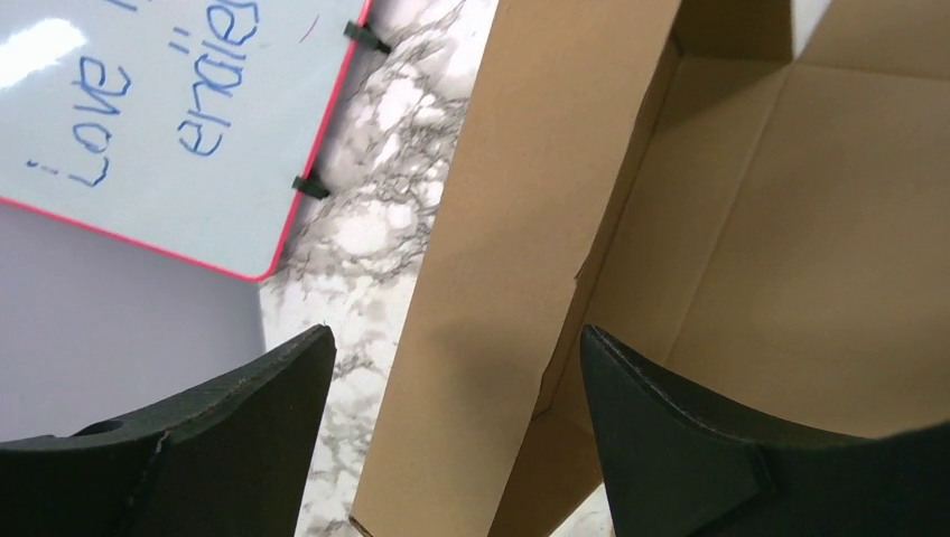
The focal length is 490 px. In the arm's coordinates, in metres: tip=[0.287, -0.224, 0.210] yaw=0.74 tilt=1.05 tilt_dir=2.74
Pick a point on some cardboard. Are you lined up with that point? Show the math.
Cardboard: at (697, 196)
Where the gripper would land if lowered vertically: (477, 332)
Error right in the picture ~ 0.034 m
Error up in the picture ~ 0.071 m
Picture right, in the arm's axes = (cos(yaw), sin(yaw)) = (cos(0.74), sin(0.74)) = (0.738, 0.674)
Picture up, in the arm's axes = (-sin(yaw), cos(yaw)) = (-0.674, 0.738)
Move = error right * picture right + error up * picture up = 0.034 * (0.738, 0.674) + 0.071 * (-0.674, 0.738) = (-0.023, 0.075) m
Target = tip + move = (0.287, -0.224) + (-0.023, 0.075) = (0.264, -0.149) m
Length of the move = sqrt((-0.023)**2 + 0.075**2) = 0.078 m
Lined up (within 0.02 m)? 0.078 >= 0.02, so no
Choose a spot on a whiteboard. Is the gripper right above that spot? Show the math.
Whiteboard: at (169, 94)
Where the gripper would land if lowered vertically: (477, 332)
Error right in the picture ~ -0.382 m
Error up in the picture ~ 0.190 m
Picture right, in the arm's axes = (cos(yaw), sin(yaw)) = (cos(0.74), sin(0.74)) = (0.738, 0.674)
Picture up, in the arm's axes = (-sin(yaw), cos(yaw)) = (-0.674, 0.738)
Move = error right * picture right + error up * picture up = -0.382 * (0.738, 0.674) + 0.190 * (-0.674, 0.738) = (-0.410, -0.117) m
Target = tip + move = (0.287, -0.224) + (-0.410, -0.117) = (-0.123, -0.341) m
Length of the move = sqrt((-0.410)**2 + (-0.117)**2) = 0.426 m
Lined up (within 0.02 m)? 0.426 >= 0.02, so no
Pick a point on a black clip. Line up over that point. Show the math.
Black clip: at (357, 33)
Where the gripper would land if lowered vertically: (477, 332)
Error right in the picture ~ -0.235 m
Error up in the picture ~ 0.240 m
Picture right, in the arm's axes = (cos(yaw), sin(yaw)) = (cos(0.74), sin(0.74)) = (0.738, 0.674)
Picture up, in the arm's axes = (-sin(yaw), cos(yaw)) = (-0.674, 0.738)
Move = error right * picture right + error up * picture up = -0.235 * (0.738, 0.674) + 0.240 * (-0.674, 0.738) = (-0.335, 0.019) m
Target = tip + move = (0.287, -0.224) + (-0.335, 0.019) = (-0.048, -0.205) m
Length of the move = sqrt((-0.335)**2 + 0.019**2) = 0.336 m
Lined up already (within 0.02 m)? 0.336 >= 0.02, so no
